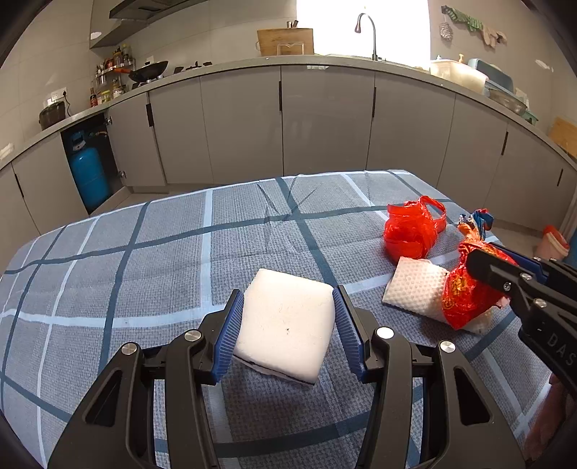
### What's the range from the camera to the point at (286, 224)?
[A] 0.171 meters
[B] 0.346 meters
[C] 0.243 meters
C

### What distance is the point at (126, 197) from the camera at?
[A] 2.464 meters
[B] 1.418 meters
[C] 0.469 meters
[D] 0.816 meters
B

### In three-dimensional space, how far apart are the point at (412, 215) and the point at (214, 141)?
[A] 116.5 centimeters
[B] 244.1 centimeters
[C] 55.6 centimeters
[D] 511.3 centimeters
A

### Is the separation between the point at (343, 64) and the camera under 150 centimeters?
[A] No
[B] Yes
B

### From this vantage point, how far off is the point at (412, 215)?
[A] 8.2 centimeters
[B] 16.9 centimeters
B

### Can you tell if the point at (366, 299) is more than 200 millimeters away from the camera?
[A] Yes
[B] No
B

